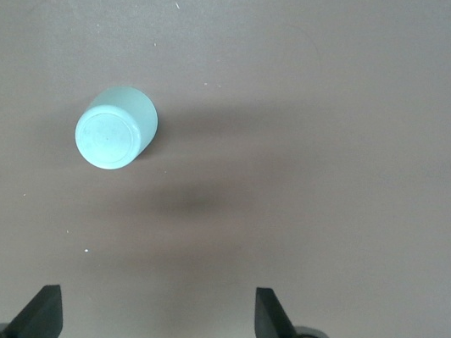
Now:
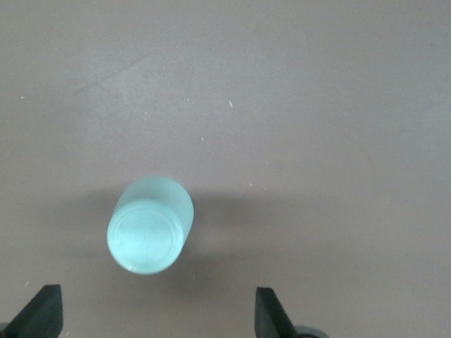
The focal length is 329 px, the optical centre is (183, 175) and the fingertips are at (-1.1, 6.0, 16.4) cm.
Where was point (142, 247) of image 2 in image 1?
[106, 147]
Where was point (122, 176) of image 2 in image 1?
[87, 90]
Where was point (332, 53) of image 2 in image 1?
out of view
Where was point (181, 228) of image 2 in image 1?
[138, 127]
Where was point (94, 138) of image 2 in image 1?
[55, 56]
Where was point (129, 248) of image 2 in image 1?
[95, 149]
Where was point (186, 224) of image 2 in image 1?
[146, 125]
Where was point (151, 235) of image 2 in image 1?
[112, 136]
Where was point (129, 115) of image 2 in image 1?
[82, 29]
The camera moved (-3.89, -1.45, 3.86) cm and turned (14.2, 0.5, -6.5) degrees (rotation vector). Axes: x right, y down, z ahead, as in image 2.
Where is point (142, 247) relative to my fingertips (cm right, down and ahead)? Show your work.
In image 1: (106, 147)
Lens distortion: small
With the camera's turn undone = (106, 147) rotated by (-14.2, -0.5, 6.5) degrees = (101, 220)
Disparity in x = 101 - 142 = -41 px
Pixels from centre = 101 - 183 = -82 px
Depth = (focal length * move right - pixels from centre * move ahead) / disparity = (329 * (-3.89) - (-82) * 3.86) / (-41) = (-1279.81 - (-316.52)) / (-41) = -963.29 / (-41) = 23.5 cm
Right of the camera = (x - centre x) * depth / focal length = (142 - 183) * 23.5 / 329 = -2.9 cm
Down from the camera = (y - centre y) * depth / focal length = (247 - 175) * 23.5 / 329 = 5.1 cm
From the fingertips = (right, down, depth) - fingertips = (-2.9, 5.1, 23.5) - (-1.1, 6.0, 16.4) = (-1.8, -0.9, 7.1) cm
Would closing now pinch that exact spot? no
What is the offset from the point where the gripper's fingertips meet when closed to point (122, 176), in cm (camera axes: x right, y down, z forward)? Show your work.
In image 1: (87, 90)
Lens distortion: small
With the camera's turn undone = (87, 90) rotated by (-14.2, -0.5, 6.5) degrees = (93, 163)
Disparity in x = 93 - 122 = -29 px
Pixels from centre = 93 - 183 = -90 px
Depth = (focal length * move right - pixels from centre * move ahead) / disparity = (329 * (-3.89) - (-90) * 3.86) / (-29) = (-1279.81 - (-347.4)) / (-29) = -932.41 / (-29) = 32.2 cm
Right of the camera = (x - centre x) * depth / focal length = (122 - 183) * 32.2 / 329 = -6.0 cm
Down from the camera = (y - centre y) * depth / focal length = (176 - 175) * 32.2 / 329 = 0.1 cm
From the fingertips = (right, down, depth) - fingertips = (-6.0, 0.1, 32.2) - (-1.1, 6.0, 16.4) = (-4.9, -5.9, 15.8) cm
Would closing now pinch that exact spot? no
